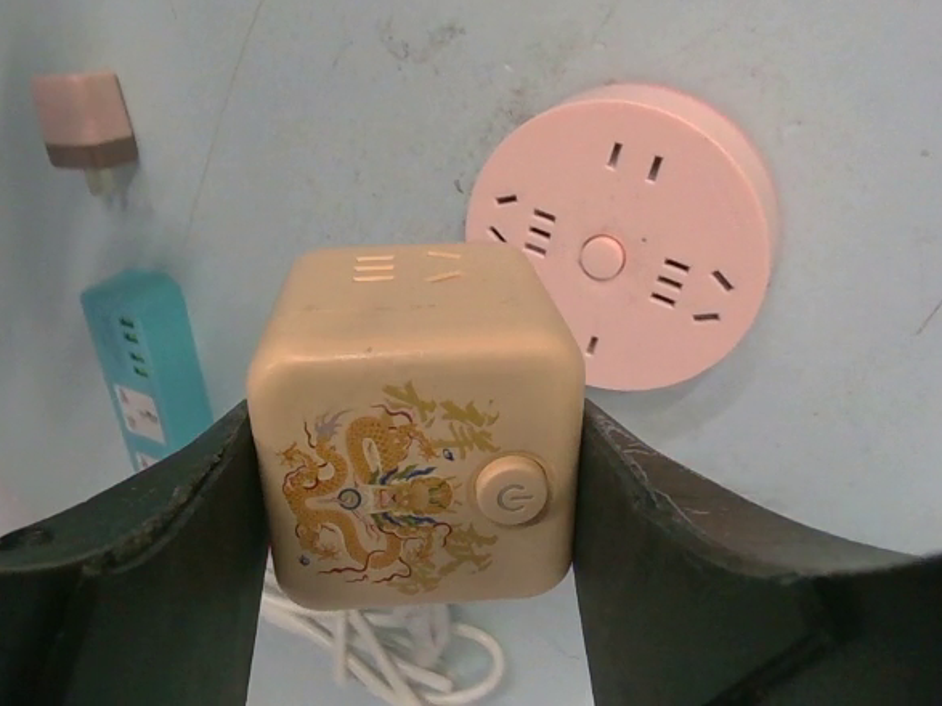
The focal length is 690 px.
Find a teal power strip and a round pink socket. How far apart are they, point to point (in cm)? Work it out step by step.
Teal power strip: pixel (135, 304), depth: about 36.7 cm
Round pink socket: pixel (623, 185), depth: about 21.2 cm
Gap in the image plane: about 22.0 cm
Depth gap = 36.7 - 21.2 = 15.5 cm
Straight-line distance = sqrt(gap in the image plane^2 + depth gap^2) = sqrt(22.0^2 + 15.5^2) = 26.9 cm
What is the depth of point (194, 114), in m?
0.325
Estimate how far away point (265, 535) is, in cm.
11.8
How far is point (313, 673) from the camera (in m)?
0.509
